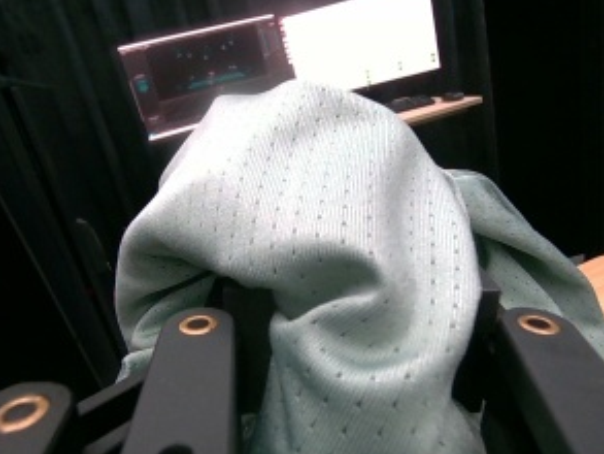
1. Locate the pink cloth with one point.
No pink cloth in view, so I can't say.
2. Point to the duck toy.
I don't see any duck toy in this image.
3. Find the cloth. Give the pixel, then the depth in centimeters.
326,271, 7.1 centimeters
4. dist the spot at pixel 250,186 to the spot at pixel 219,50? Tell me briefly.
Roughly 171.5 centimeters.
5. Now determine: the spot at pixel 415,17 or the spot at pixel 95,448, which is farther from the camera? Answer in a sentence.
The spot at pixel 415,17, it's more distant.
